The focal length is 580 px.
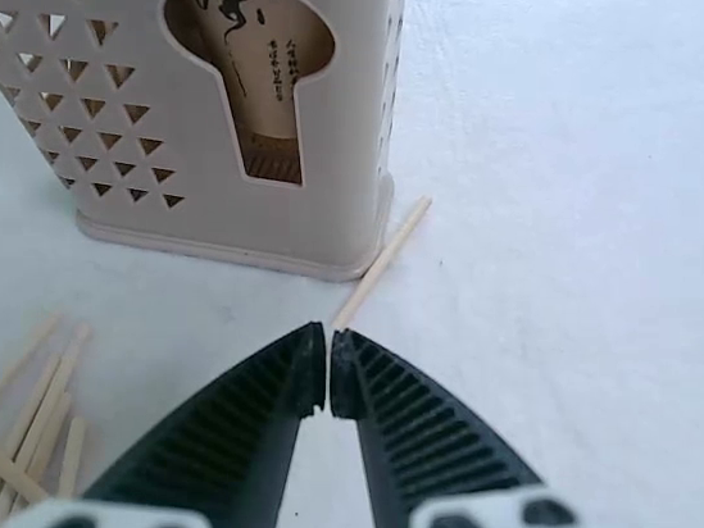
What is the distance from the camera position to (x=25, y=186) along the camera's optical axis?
0.940 feet

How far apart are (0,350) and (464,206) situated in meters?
0.209

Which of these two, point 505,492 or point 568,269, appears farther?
point 568,269

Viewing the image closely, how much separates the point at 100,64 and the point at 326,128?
71 mm

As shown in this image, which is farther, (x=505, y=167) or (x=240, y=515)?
(x=505, y=167)

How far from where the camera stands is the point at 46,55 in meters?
0.179

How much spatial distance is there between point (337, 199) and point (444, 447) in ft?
0.417

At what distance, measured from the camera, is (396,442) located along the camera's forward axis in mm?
94

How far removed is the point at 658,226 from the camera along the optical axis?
268 mm

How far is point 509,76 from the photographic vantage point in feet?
1.091

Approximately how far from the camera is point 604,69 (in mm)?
334

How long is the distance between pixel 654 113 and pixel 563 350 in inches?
6.39

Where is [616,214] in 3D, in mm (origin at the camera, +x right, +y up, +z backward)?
(125, 23, -272)

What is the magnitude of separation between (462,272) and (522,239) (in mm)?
35

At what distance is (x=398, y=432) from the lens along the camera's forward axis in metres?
0.096

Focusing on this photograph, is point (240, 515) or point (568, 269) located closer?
point (240, 515)

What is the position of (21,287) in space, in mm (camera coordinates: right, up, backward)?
(-142, -10, -253)

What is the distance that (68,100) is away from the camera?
0.638 feet

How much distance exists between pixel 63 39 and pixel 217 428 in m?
0.134

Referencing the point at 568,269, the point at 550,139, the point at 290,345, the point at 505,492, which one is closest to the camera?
the point at 505,492

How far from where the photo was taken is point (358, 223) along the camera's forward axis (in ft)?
0.732

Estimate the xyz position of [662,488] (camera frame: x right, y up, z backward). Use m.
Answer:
(0.109, -0.079, -0.202)

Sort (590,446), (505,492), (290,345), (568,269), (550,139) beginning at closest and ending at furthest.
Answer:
(505,492)
(290,345)
(590,446)
(568,269)
(550,139)
